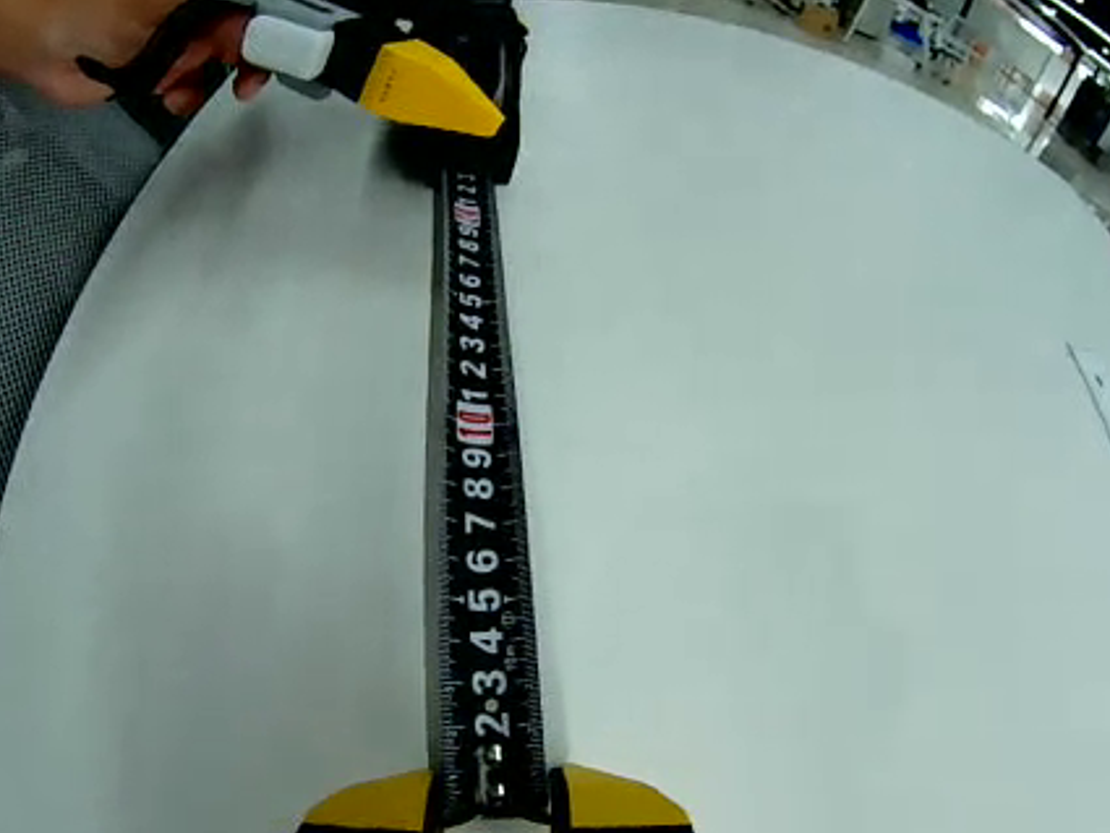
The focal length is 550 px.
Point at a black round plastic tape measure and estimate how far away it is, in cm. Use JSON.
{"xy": [487, 695], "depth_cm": 11.2}
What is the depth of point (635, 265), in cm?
18.6
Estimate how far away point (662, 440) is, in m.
0.16
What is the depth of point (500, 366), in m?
0.15
